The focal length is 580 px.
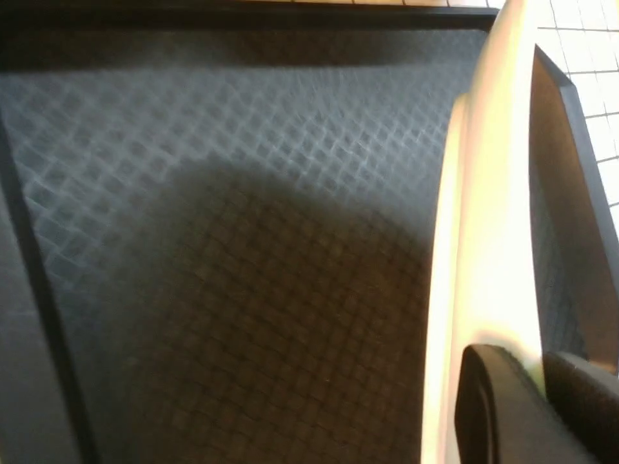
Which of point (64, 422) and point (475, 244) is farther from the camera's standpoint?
point (64, 422)

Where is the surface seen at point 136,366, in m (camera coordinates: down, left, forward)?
(0.056, 0.072, 0.242)

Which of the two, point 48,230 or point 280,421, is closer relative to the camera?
point 48,230

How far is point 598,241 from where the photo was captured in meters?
0.44

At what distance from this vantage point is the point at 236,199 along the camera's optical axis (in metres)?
0.28

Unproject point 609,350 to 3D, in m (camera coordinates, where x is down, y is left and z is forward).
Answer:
(0.090, -0.228, 0.448)

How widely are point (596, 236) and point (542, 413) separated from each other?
39.7 cm

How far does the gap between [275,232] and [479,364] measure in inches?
7.84

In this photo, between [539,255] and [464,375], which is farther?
[539,255]

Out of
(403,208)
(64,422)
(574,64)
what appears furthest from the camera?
(574,64)

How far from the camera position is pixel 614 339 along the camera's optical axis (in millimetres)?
446

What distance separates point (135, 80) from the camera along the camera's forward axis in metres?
0.26

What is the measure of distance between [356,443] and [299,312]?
0.08m

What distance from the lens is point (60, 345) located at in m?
0.22

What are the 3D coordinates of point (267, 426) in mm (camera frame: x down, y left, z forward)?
(92, 20, 275)

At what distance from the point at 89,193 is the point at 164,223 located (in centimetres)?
3.4

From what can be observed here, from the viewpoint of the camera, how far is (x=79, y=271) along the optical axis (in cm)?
23.4

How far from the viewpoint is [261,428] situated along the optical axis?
273 mm

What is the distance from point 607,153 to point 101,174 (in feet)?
1.54

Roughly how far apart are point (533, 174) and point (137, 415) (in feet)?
1.13

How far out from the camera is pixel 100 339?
235mm

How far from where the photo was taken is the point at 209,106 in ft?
0.92

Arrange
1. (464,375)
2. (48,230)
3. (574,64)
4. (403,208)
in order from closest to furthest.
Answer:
(464,375) < (48,230) < (403,208) < (574,64)
